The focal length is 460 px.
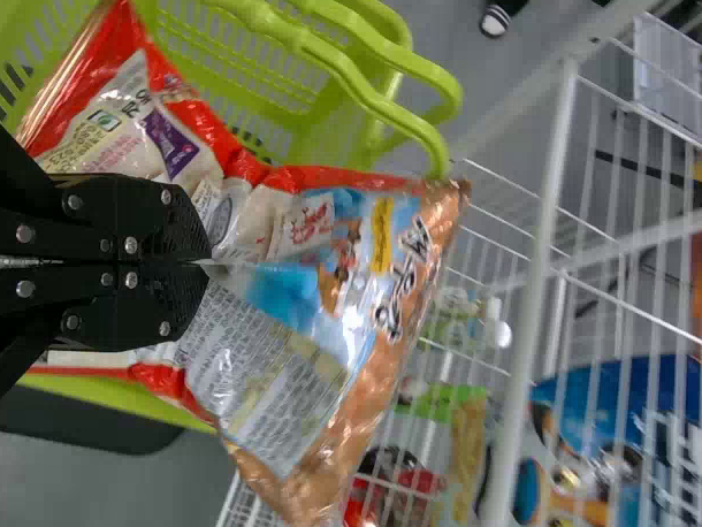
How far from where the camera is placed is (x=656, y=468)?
1.129 ft

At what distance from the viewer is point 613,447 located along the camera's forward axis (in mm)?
369

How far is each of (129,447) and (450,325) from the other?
549mm

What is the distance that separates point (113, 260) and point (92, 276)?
1.1 centimetres

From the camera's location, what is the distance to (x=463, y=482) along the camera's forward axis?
1.505ft

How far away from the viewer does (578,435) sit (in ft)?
1.287

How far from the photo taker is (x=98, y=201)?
0.121 meters

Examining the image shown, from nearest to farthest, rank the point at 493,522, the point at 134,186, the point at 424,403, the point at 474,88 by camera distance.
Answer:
the point at 134,186
the point at 493,522
the point at 424,403
the point at 474,88

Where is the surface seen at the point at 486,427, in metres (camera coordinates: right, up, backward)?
(0.141, -0.171, -0.469)

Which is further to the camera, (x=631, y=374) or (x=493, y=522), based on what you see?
(x=631, y=374)

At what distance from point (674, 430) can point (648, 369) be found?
0.057 metres

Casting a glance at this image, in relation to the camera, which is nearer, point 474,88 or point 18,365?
point 18,365

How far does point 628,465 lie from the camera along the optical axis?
0.358 meters

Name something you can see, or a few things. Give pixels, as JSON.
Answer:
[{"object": "red-and-tan snack bag", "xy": [299, 330]}, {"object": "basket", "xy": [391, 39]}]

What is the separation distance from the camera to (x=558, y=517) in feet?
1.244

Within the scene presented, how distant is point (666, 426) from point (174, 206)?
1.284 feet

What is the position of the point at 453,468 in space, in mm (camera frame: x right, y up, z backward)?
(109, -219, -478)

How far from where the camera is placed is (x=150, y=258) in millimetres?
142
